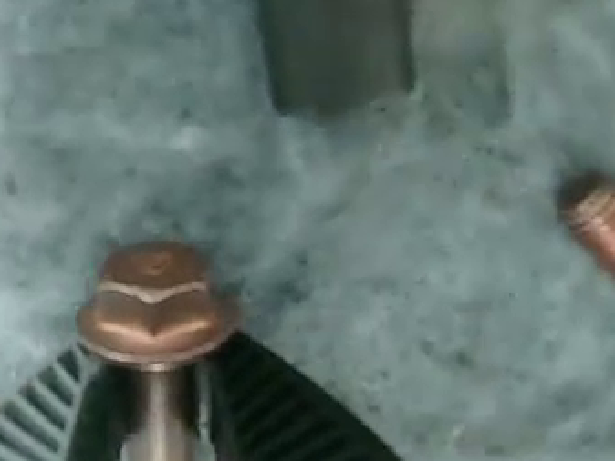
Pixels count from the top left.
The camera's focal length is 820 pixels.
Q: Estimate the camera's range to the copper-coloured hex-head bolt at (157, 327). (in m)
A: The copper-coloured hex-head bolt at (157, 327) is at a depth of 0.107 meters.
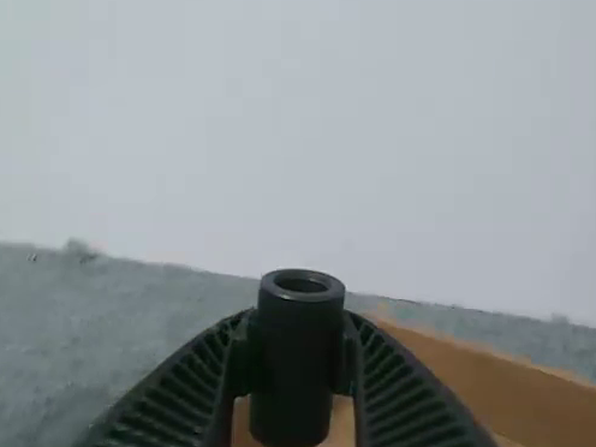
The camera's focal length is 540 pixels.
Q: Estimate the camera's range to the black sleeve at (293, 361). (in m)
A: The black sleeve at (293, 361) is at a depth of 0.114 meters.
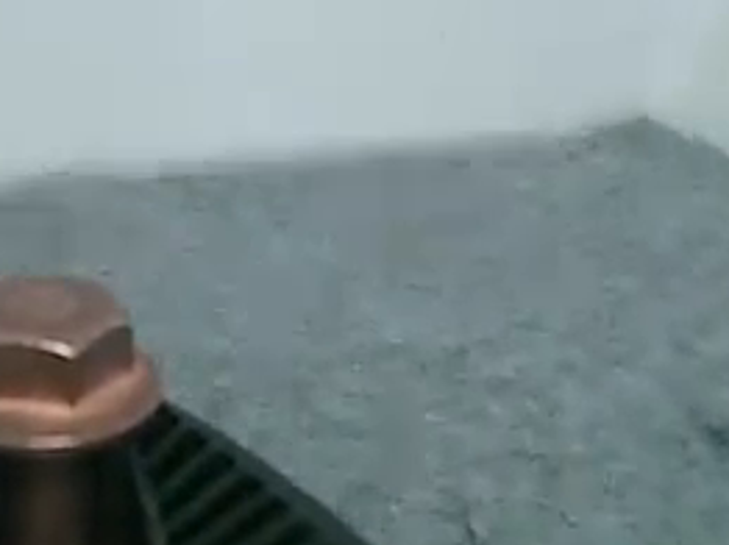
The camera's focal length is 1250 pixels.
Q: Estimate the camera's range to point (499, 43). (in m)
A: Point (499, 43) is at a depth of 0.652 meters.
